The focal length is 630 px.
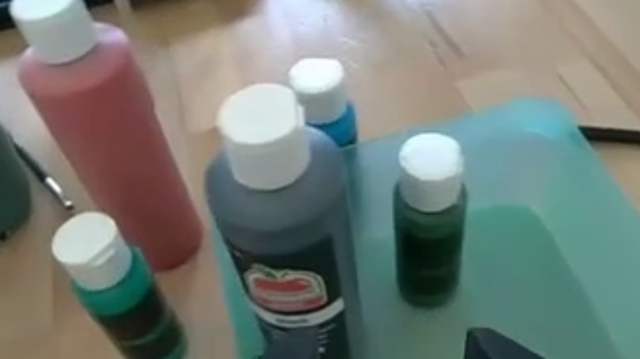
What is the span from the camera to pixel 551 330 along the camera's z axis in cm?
31.3

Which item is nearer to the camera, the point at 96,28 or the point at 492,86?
the point at 96,28

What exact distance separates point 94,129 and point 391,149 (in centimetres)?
14.2

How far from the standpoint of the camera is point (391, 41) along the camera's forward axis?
48.3 centimetres

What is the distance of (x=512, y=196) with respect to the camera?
1.210 ft

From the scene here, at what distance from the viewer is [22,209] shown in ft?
1.314

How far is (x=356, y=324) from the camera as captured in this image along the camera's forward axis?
0.915ft

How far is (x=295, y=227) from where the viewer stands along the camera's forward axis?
0.687 ft

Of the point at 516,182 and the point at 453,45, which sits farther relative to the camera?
the point at 453,45

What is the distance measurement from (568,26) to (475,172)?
0.183 metres

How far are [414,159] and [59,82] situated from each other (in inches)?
5.95

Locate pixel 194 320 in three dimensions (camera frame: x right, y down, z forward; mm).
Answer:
(-69, 78, 343)

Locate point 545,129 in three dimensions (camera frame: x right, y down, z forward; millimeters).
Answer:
(118, -26, 332)

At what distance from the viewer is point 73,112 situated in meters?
0.276

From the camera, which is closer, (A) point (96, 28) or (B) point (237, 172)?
(B) point (237, 172)

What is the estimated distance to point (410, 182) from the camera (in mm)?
266

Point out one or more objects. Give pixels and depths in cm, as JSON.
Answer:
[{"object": "small blue bottle", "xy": [322, 98], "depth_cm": 30.7}, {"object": "white cap", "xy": [266, 141], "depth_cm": 19.3}, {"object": "teal bottle", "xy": [116, 285], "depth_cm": 26.8}, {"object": "small dark green bottle", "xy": [428, 225], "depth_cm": 27.8}, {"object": "tall salmon-pink bottle", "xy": [102, 121], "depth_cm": 28.3}]

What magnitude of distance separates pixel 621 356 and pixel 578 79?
8.14 inches
